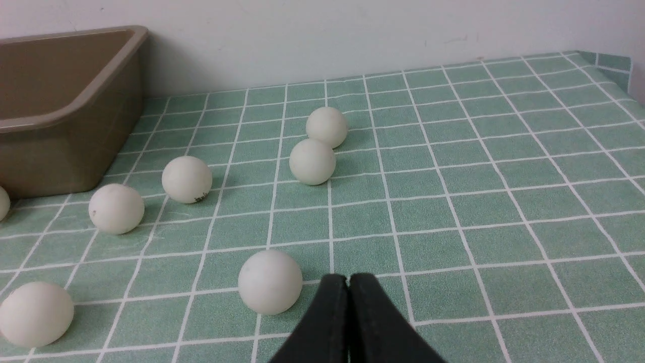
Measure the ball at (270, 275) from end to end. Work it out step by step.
Physical size ≈ 4.0 cm
Edges: (270, 249), (270, 314)
Size in the image = 314 − 249 = 65 px
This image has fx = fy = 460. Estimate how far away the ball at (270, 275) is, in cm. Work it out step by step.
Distance from the camera = focal length × physical size ÷ size in the image = 460 × 4.0 ÷ 65 = 28.3 cm
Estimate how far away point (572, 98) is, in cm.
47.5
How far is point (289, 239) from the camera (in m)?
0.351
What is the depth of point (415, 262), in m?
0.319
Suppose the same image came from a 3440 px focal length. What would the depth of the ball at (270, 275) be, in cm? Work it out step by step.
Distance from the camera = focal length × physical size ÷ size in the image = 3440 × 4.0 ÷ 65 = 211.7 cm
